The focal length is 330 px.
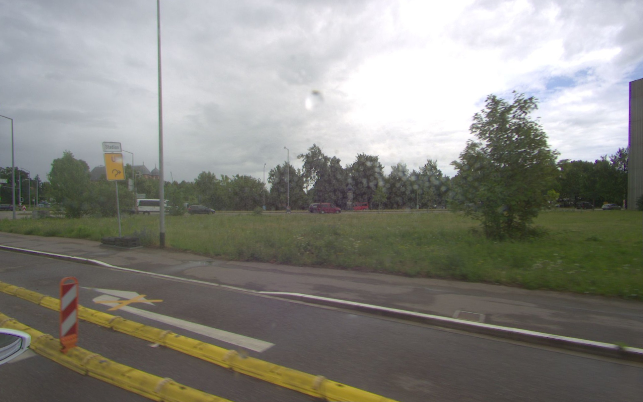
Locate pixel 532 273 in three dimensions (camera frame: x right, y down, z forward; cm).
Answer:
(397, 120, 620)

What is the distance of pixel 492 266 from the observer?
719 centimetres

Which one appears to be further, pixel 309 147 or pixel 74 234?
pixel 309 147

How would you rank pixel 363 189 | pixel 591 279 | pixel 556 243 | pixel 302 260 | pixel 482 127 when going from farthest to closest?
pixel 363 189 > pixel 482 127 > pixel 556 243 > pixel 302 260 > pixel 591 279

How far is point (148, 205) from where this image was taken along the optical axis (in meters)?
44.2

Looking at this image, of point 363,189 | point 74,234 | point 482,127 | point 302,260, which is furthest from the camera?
point 363,189

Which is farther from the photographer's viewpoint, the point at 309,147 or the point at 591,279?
the point at 309,147

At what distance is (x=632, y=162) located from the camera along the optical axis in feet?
202

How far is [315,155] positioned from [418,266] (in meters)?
43.9

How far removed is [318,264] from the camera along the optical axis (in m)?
7.99

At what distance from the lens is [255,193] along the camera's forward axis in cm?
7829

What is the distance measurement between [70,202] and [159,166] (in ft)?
79.5

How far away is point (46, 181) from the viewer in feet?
94.1

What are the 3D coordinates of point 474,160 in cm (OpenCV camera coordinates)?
(569, -167, 1226)

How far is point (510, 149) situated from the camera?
12809 mm

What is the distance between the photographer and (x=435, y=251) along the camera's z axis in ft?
30.5

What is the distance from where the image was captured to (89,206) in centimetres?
3029

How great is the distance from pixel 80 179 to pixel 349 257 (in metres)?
31.6

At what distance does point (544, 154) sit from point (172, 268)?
1156 cm

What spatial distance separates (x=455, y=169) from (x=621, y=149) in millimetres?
84803

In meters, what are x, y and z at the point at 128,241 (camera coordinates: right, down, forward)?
(-6.50, 1.11, 11.05)

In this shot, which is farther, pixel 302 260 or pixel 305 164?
pixel 305 164

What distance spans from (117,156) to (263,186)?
223 ft
